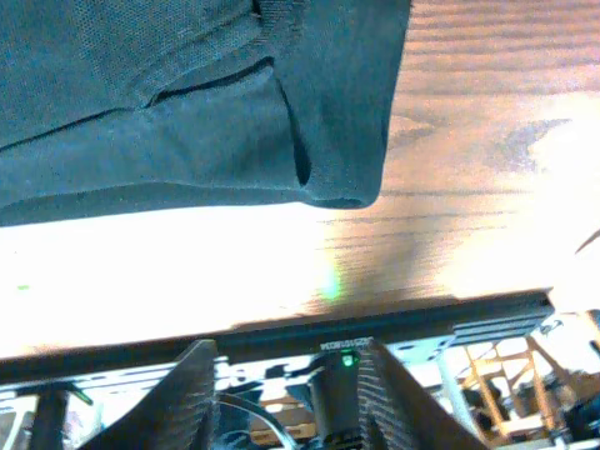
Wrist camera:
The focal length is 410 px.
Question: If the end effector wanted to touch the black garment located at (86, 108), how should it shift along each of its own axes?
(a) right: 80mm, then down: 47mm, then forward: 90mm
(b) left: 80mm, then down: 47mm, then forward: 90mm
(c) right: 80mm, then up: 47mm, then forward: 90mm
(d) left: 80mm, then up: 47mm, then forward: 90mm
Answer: d

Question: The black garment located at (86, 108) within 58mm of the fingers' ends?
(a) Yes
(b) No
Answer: b

